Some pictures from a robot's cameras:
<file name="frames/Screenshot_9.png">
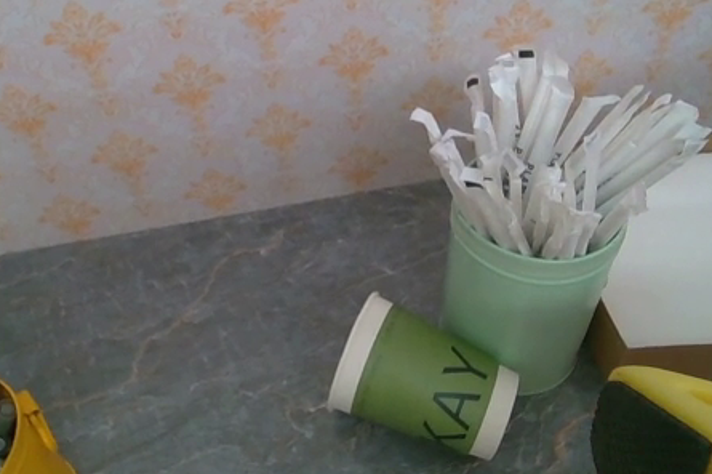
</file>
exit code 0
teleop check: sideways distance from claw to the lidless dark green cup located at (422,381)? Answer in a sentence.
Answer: The TCP must translate sideways to align with the lidless dark green cup located at (422,381), by 0.089m to the right.
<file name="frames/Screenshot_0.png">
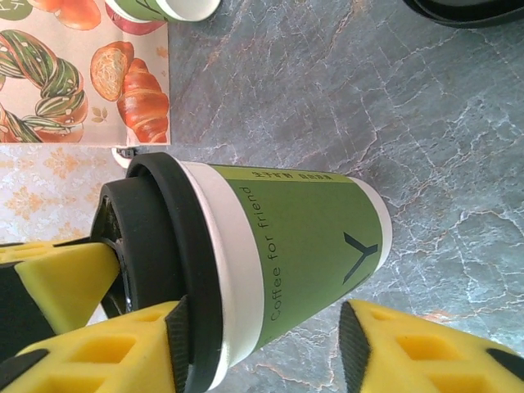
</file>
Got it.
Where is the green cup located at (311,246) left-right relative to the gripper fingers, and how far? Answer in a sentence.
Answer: To line the gripper up with the green cup located at (311,246), it needs to move 0.017m to the right.
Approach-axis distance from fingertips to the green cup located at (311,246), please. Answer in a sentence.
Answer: Along the gripper's pointing direction, the green cup located at (311,246) lies ahead of the fingertips by 0.031m.
